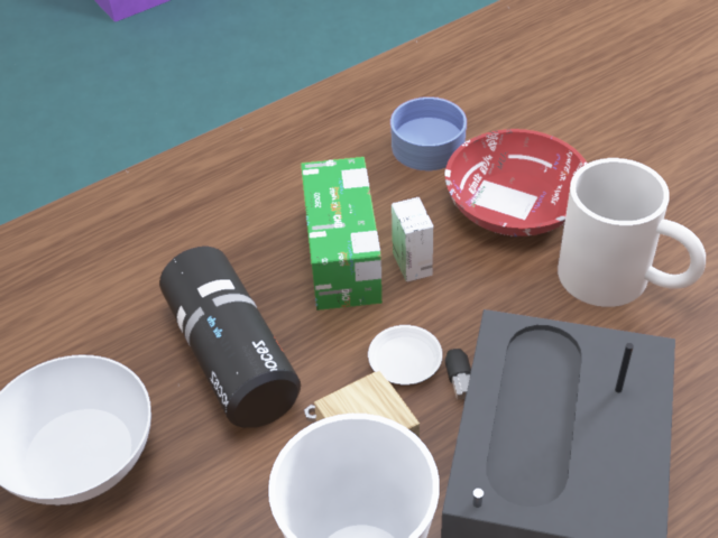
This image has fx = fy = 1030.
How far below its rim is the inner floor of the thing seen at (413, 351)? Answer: 0.6 centimeters
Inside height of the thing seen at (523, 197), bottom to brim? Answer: 2.7 centimeters
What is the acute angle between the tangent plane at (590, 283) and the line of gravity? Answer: 0 degrees
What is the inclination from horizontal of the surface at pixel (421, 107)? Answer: 90 degrees
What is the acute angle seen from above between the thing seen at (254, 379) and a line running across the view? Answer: 63 degrees
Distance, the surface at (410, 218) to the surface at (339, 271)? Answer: 6.5 centimeters
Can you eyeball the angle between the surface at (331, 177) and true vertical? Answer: 90 degrees
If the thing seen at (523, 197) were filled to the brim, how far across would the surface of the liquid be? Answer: 10.6 centimeters
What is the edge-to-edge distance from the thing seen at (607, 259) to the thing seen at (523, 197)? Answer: 0.6 centimeters
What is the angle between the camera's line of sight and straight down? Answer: 42 degrees
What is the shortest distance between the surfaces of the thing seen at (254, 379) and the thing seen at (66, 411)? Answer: 4.2 centimeters
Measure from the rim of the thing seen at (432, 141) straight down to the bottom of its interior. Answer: 2.1 centimeters
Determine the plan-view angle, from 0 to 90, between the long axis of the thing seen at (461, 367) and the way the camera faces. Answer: 5 degrees
